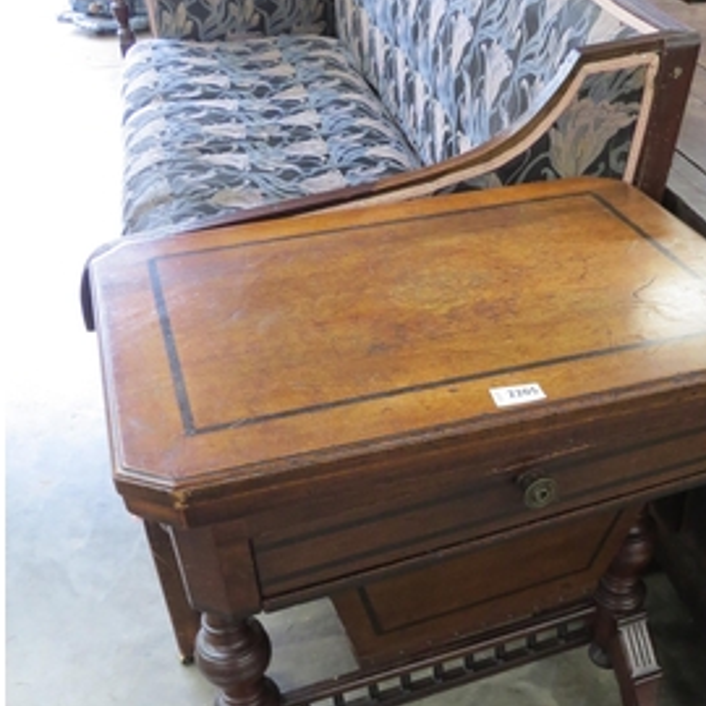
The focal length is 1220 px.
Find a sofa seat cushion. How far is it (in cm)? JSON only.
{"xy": [247, 126], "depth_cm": 217.6}
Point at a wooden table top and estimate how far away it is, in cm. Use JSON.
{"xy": [417, 328], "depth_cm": 112.2}
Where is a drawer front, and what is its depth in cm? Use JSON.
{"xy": [492, 500], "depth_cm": 110.7}
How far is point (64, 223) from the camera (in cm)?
288.9
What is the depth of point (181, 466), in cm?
97.7
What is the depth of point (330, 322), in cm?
112.9
